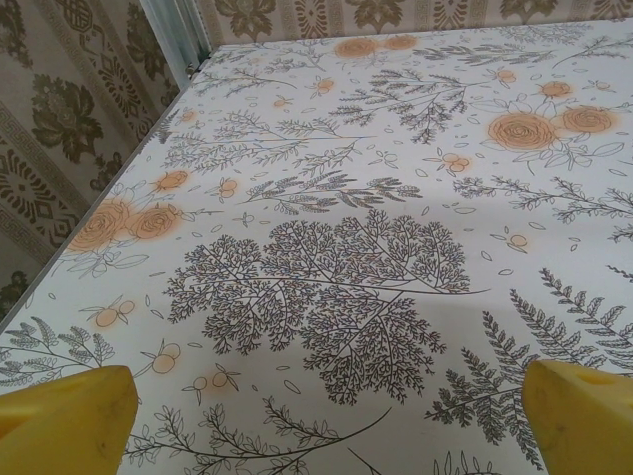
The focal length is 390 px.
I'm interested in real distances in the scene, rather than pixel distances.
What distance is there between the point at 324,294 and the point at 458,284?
0.212ft

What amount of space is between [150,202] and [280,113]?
121mm

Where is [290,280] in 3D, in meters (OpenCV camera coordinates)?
(-0.013, 0.022, 0.202)

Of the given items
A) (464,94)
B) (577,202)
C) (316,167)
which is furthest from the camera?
(464,94)

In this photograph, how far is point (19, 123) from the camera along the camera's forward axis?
0.289 metres

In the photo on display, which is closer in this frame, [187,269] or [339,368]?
[339,368]

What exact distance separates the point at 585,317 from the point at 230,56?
0.377m

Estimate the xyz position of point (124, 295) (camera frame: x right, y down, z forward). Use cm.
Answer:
(-10.5, 3.2, 21.3)

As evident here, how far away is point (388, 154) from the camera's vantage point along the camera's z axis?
0.255 m

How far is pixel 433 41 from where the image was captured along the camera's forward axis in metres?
0.347

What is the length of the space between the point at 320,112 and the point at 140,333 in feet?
0.659

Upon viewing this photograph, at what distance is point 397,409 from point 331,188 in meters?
0.135

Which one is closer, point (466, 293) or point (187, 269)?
point (466, 293)

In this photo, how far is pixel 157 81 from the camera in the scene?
0.433 metres

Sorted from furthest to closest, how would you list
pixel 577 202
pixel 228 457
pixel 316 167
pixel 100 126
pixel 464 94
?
1. pixel 100 126
2. pixel 464 94
3. pixel 316 167
4. pixel 577 202
5. pixel 228 457

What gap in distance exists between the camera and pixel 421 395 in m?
0.155

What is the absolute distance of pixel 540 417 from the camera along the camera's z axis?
3.39 inches

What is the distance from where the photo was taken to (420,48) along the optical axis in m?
0.343

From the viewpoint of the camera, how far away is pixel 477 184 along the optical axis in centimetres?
22.5

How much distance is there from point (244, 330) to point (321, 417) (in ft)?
0.183

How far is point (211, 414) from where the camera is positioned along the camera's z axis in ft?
0.537

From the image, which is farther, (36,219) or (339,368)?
(36,219)

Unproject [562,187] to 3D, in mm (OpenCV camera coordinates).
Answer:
(137, -28, 213)
